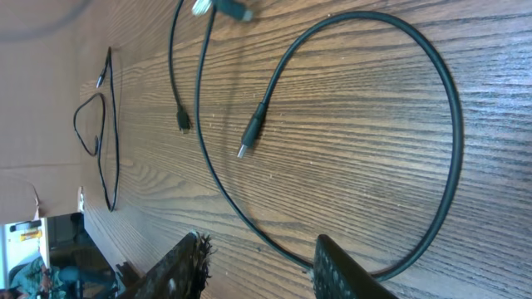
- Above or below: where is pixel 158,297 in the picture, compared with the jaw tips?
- In the picture, pixel 158,297 is below the jaw tips.
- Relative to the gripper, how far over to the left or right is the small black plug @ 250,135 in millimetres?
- Roughly 12 millimetres left.
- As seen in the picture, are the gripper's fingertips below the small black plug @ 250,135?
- Yes.
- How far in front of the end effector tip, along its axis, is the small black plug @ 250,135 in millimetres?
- 135 millimetres ahead.
